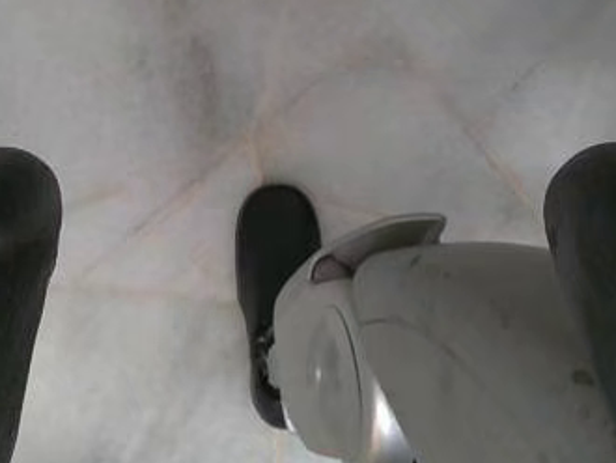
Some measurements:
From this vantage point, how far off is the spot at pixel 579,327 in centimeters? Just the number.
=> 9.9
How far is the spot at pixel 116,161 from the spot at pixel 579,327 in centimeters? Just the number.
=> 53.0
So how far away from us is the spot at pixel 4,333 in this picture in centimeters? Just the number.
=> 7.7
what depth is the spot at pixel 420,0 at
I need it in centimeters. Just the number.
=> 59.4
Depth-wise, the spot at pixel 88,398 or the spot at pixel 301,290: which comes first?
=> spot at pixel 301,290
